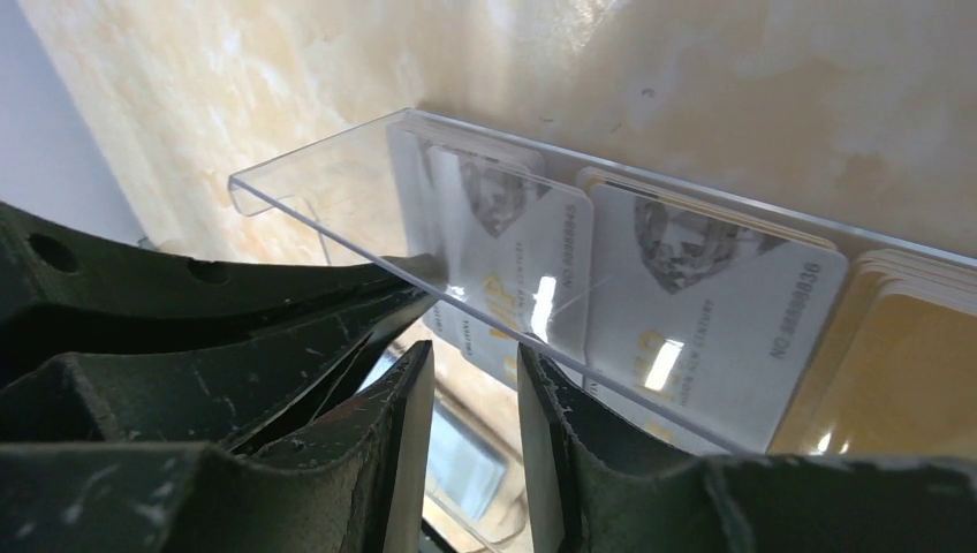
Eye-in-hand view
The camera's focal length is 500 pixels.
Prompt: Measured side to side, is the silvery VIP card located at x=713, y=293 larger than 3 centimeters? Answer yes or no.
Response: Yes

